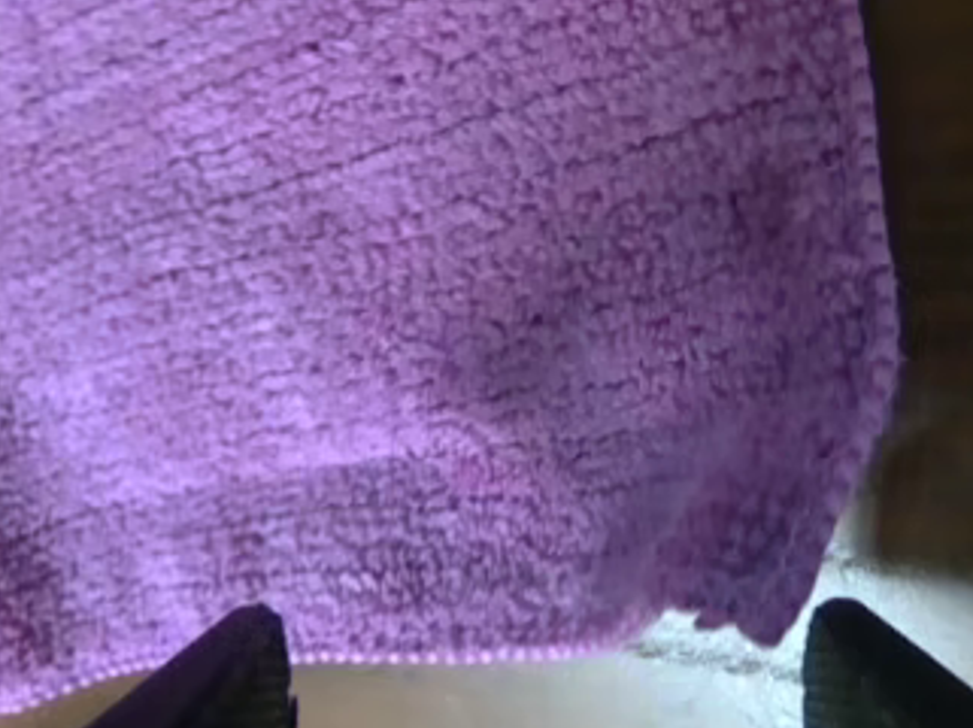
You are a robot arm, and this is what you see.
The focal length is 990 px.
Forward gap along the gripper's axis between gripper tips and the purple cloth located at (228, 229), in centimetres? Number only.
4.6
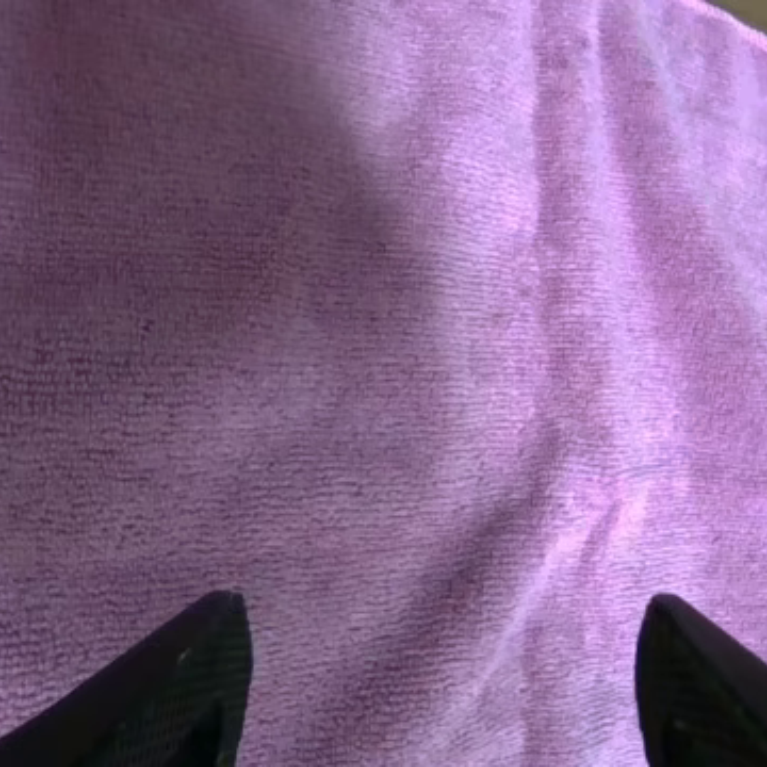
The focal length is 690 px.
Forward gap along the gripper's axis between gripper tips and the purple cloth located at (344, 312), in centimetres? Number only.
9.2
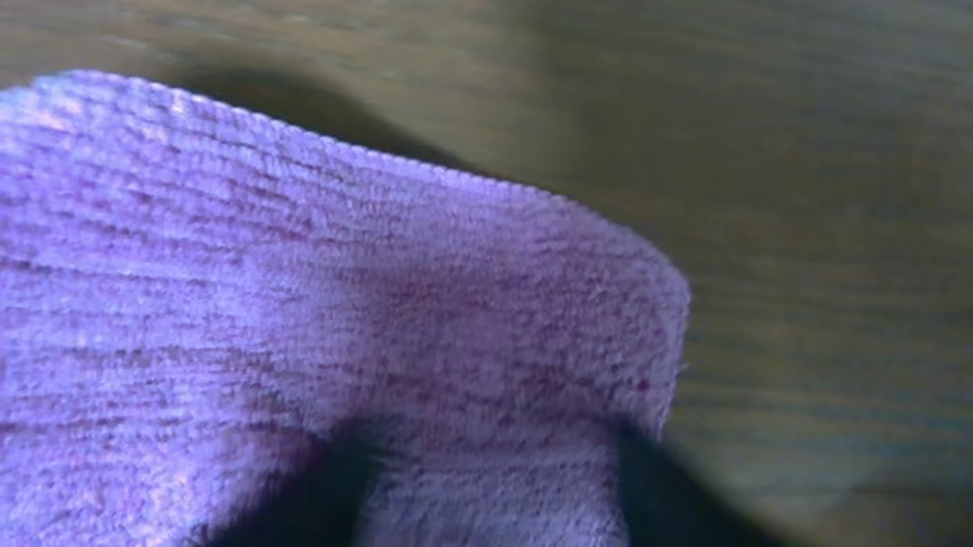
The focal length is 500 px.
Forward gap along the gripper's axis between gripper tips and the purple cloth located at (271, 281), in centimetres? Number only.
1.1
